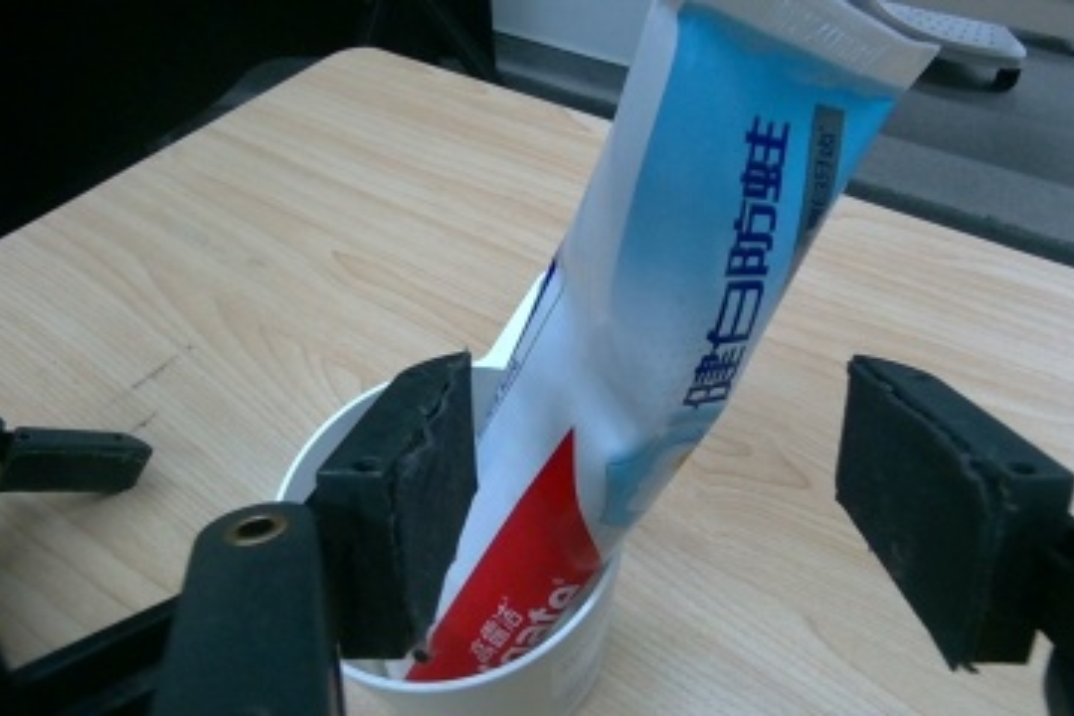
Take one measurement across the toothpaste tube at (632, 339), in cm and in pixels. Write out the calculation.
Physical size ~ 3.0 cm
Edge pixels: (543, 287), (726, 395)
Apparent size = sqrt((726 - 543)**2 + (395 - 287)**2) = 212 px
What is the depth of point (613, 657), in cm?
21.0
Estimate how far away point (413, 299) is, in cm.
31.0
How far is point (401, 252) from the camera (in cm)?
33.2
